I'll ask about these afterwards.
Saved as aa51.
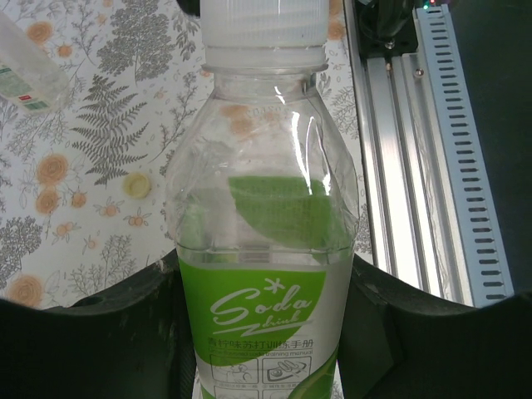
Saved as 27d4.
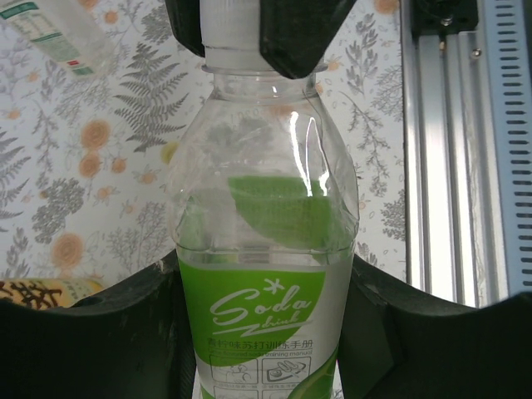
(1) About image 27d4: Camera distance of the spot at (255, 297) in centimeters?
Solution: 8.7
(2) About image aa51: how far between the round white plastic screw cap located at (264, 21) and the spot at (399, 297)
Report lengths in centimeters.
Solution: 7.1
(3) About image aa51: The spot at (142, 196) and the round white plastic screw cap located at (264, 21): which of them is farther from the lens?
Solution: spot at (142, 196)
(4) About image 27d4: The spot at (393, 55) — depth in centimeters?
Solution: 37.7
